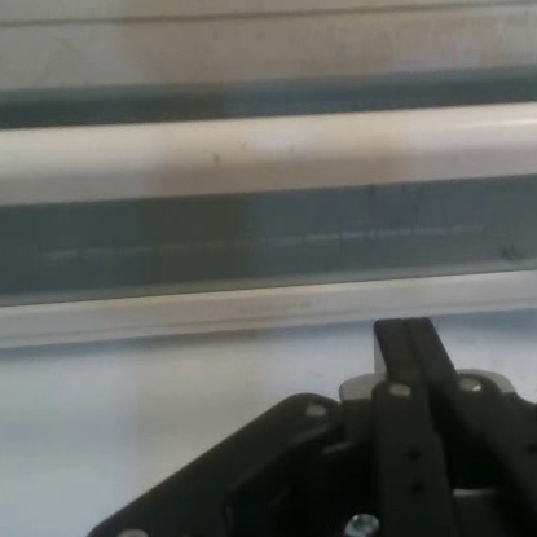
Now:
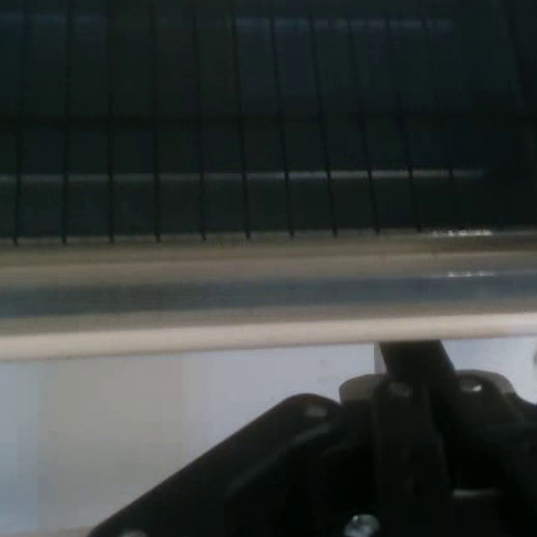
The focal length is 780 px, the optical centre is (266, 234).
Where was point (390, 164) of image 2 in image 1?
[397, 221]
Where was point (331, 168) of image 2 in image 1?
[345, 227]
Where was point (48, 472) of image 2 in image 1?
[109, 499]
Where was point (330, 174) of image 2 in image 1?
[344, 232]
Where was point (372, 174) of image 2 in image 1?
[381, 230]
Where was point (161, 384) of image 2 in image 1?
[203, 421]
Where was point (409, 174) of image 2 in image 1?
[415, 228]
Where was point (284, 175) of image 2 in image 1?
[303, 235]
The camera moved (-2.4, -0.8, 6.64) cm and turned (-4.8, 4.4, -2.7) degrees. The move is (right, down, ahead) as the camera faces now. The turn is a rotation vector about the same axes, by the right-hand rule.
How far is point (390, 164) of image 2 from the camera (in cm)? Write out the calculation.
Match in image 1: (397, 221)
Lens distortion: small
With the camera's turn undone = (397, 221) rotated by (4.8, -4.4, 2.7) degrees = (339, 161)
Shift in x = 339 − 390 = -51 px
Pixels from centre = 339 − 266 = 73 px
Depth = (focal length × move right − pixels from centre × move ahead) / shift = (780 × (-2.4) − 73 × 6.64) / (-51) = (-1872 − 484.72) / (-51) = -2356.72 / (-51) = 46.2 cm
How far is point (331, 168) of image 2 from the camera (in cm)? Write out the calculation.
Match in image 1: (345, 227)
Lens distortion: small
With the camera's turn undone = (345, 227) rotated by (4.8, -4.4, 2.7) degrees = (287, 164)
Shift in x = 287 − 331 = -44 px
Pixels from centre = 287 − 266 = 21 px
Depth = (focal length × move right − pixels from centre × move ahead) / shift = (780 × (-2.4) − 21 × 6.64) / (-44) = (-1872 − 139.44) / (-44) = -2011.44 / (-44) = 45.7 cm
